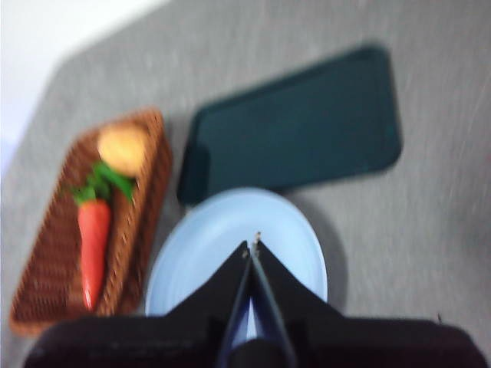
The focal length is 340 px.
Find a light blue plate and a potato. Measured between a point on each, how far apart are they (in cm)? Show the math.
Light blue plate: pixel (229, 218), depth ≈ 36.9 cm
Potato: pixel (120, 145), depth ≈ 43.0 cm
Difference across the image ≈ 16.3 cm
Depth difference = 43.0 − 36.9 = 6.1 cm
Total distance = √(difference across the image² + depth difference²) = √(16.3² + 6.1²) = 17.4 cm
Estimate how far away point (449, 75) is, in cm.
31.6
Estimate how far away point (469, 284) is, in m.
0.243
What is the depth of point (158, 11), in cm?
71.1
